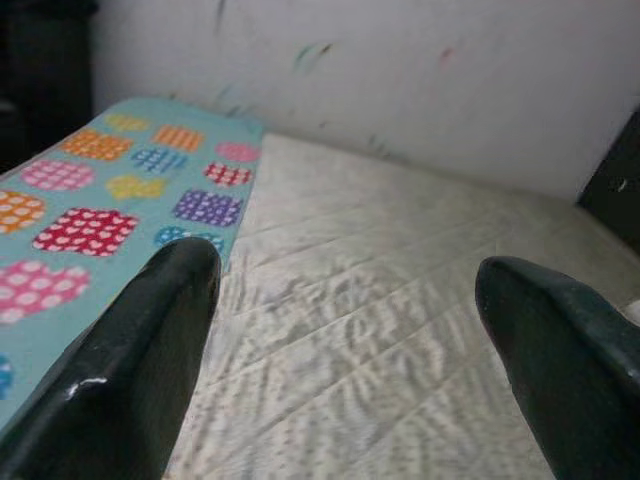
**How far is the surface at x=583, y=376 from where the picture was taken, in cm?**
6.5 centimeters.

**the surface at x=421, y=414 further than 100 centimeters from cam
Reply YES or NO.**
NO.

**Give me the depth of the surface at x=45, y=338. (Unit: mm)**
530 millimeters.

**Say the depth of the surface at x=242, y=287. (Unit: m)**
0.709 meters.

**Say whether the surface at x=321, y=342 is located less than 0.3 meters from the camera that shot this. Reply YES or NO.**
NO.

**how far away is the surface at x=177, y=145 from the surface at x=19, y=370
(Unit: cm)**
73.5 centimeters.

